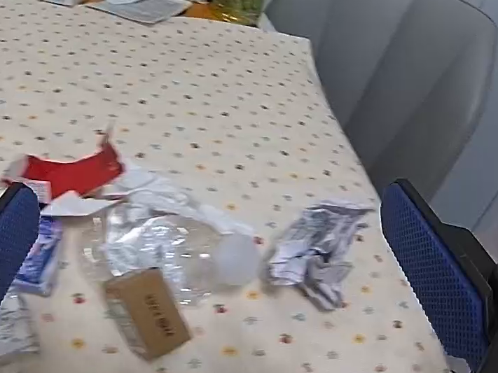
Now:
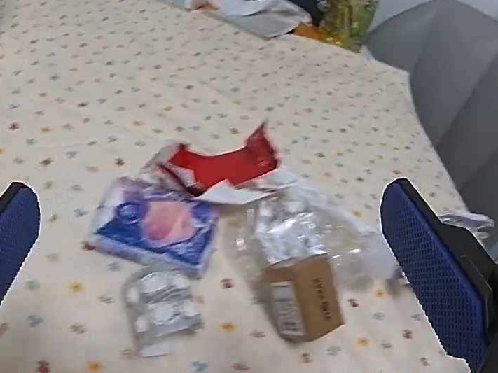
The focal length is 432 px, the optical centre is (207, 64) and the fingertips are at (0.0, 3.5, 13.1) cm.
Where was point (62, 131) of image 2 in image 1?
out of view
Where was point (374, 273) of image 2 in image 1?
[232, 278]
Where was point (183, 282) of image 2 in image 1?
[16, 303]
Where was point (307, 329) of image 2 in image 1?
[148, 347]
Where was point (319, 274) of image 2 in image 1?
[151, 290]
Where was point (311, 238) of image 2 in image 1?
[163, 245]
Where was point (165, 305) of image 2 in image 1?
out of view
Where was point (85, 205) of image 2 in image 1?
out of view
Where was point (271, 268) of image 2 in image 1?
[107, 284]
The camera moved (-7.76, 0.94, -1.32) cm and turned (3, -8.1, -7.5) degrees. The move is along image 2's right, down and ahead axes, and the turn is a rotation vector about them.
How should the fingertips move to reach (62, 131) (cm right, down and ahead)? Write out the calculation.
Match in image 1: out of view, so can't triangulate
Depth ≈ 33.1 cm
Right of the camera ≈ -11.7 cm
Down from the camera ≈ 5.4 cm
Offset = (right, down, depth) − fingertips = (-11.7, 5.4, 33.1) − (0.0, 3.5, 13.1) = (-11.7, 1.9, 20.0) cm
Between the fingers? no
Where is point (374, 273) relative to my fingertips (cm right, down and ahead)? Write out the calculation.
Match in image 1: (232, 278)
Lens distortion: too large to triangulate
Depth ≈ 24.1 cm
Right of the camera ≈ 10.8 cm
Down from the camera ≈ 13.6 cm
Offset = (right, down, depth) − fingertips = (10.8, 13.6, 24.1) − (0.0, 3.5, 13.1) = (10.8, 10.1, 11.0) cm
Between the fingers? no
